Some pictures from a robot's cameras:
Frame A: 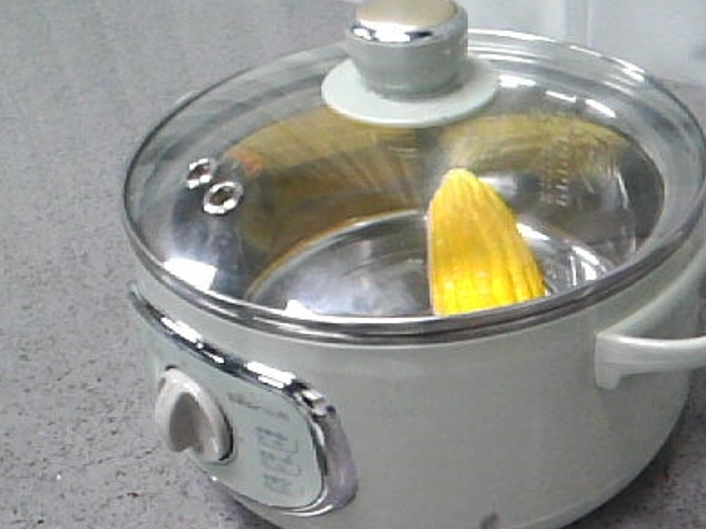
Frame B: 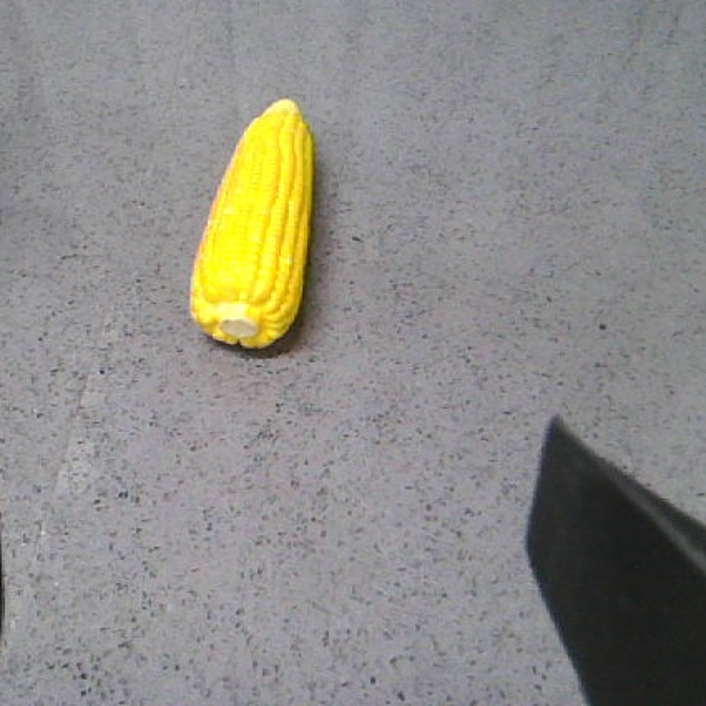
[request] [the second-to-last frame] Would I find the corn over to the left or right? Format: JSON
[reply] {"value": "right"}
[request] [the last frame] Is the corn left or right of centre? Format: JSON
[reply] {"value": "left"}
